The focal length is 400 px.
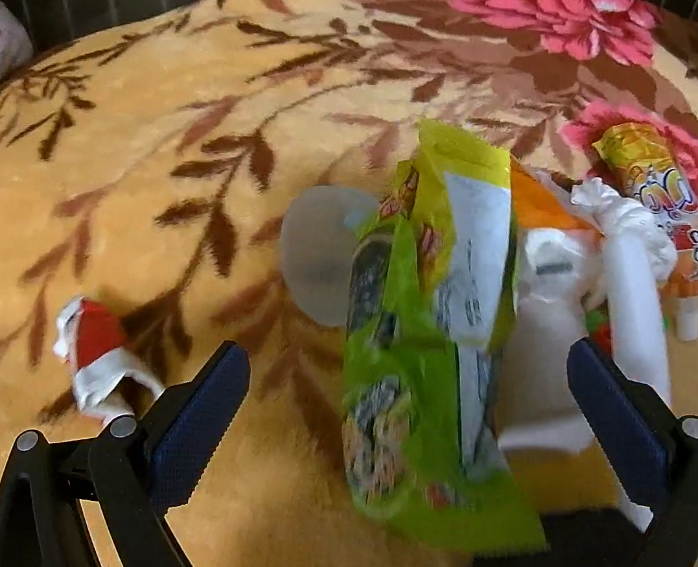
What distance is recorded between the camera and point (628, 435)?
68mm

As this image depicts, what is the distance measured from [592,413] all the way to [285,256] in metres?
0.153

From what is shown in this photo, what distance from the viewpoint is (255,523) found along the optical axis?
0.134 m

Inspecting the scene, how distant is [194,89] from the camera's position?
305 millimetres

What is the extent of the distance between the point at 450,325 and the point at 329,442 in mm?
85

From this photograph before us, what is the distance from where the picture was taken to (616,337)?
11.3 cm

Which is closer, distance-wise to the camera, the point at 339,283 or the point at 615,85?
the point at 339,283

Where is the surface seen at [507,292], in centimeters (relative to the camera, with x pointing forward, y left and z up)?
(11.6, -4.8, -0.3)

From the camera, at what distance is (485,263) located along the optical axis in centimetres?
10.9

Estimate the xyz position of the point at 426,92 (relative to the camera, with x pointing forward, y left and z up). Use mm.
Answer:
(303, -62, 159)

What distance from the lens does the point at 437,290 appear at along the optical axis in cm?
10.5

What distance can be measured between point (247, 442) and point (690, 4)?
42.31 inches

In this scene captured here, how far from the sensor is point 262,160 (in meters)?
0.252

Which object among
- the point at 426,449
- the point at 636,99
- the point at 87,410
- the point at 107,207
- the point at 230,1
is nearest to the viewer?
the point at 426,449

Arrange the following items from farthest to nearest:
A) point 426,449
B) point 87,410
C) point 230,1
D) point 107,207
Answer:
point 230,1, point 107,207, point 87,410, point 426,449

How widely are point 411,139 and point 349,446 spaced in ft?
0.722

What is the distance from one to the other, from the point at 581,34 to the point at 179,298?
1.775ft

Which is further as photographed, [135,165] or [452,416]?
[135,165]

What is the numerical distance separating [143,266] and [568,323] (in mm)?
219

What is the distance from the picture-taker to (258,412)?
0.169 m

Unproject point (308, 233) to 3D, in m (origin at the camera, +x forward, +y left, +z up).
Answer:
(0.188, 0.020, 0.023)

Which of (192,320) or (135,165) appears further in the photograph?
(135,165)

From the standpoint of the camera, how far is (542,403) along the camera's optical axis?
127 millimetres
